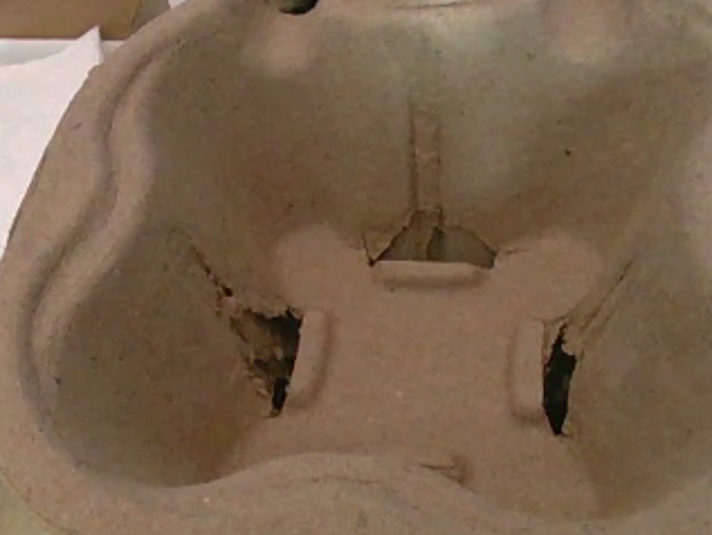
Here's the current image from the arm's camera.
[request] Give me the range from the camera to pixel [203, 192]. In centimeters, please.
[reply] 13.9 cm
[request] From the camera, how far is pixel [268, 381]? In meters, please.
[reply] 0.146 m
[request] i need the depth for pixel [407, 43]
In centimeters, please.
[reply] 14.8 cm
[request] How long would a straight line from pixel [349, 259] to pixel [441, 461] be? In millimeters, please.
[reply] 44 mm
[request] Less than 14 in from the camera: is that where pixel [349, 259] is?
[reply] yes
